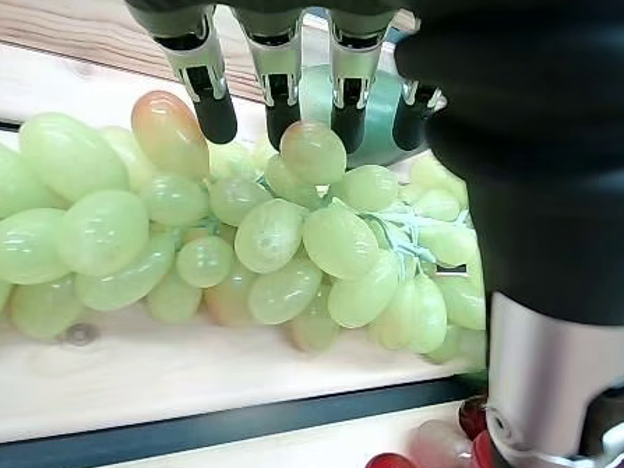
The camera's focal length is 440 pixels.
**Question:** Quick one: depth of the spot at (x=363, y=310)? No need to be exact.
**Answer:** 6 in.

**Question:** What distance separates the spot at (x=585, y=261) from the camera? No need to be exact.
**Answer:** 2 in.

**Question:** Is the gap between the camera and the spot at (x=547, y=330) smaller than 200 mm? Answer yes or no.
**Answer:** Yes.

